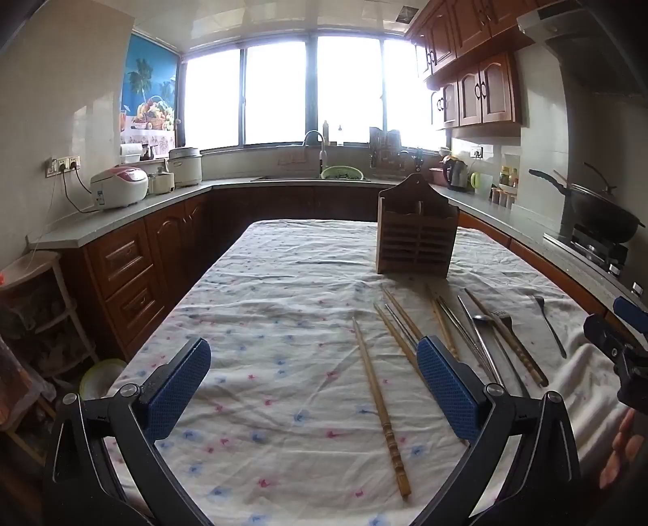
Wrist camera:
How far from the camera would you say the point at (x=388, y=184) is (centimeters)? 148.6 cm
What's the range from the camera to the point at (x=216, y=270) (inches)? 18.1 in
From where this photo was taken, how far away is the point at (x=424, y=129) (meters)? 1.929 m
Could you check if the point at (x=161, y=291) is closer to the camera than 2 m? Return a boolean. true
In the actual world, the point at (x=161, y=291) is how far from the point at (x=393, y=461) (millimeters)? 1257 mm
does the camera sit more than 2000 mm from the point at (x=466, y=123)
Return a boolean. false
